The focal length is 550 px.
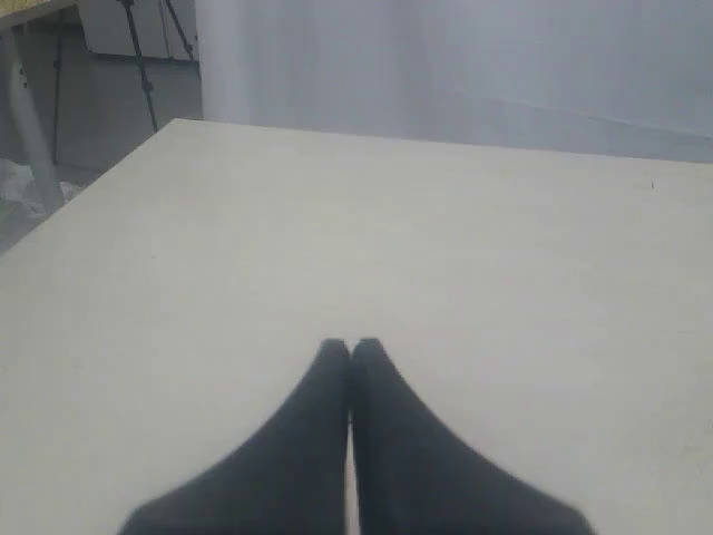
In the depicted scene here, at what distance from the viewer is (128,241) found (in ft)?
1.555

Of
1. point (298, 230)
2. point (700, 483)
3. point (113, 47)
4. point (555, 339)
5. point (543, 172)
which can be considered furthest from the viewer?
point (113, 47)

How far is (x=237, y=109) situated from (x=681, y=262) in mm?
732

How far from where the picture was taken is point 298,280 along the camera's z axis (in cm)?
43.2

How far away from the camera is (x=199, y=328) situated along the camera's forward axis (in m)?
0.386

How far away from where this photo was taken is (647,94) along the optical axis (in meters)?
0.850

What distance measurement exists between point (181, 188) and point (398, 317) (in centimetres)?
28.0

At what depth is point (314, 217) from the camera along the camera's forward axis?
51.0cm

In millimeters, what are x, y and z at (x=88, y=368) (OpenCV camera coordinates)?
(-170, 80, 355)

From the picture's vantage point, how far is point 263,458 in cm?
6.9

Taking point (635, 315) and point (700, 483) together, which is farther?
point (635, 315)

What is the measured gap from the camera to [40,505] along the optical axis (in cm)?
28.1

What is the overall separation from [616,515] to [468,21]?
0.759 metres

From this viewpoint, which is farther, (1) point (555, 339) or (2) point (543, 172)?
(2) point (543, 172)

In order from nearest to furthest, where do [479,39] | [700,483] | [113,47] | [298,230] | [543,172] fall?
1. [700,483]
2. [298,230]
3. [543,172]
4. [479,39]
5. [113,47]

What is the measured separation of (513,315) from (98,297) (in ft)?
1.006

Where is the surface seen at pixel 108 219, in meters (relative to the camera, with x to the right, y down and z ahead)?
(-0.224, -0.022, 0.503)

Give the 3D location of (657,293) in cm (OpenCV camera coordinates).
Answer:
(23.0, 3.9, 42.0)

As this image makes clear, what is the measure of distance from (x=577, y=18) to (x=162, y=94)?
2.436m

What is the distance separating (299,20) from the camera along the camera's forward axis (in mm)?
898

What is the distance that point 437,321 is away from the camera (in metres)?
0.394

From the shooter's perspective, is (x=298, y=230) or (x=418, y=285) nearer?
(x=418, y=285)

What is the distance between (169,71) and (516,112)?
2651 millimetres
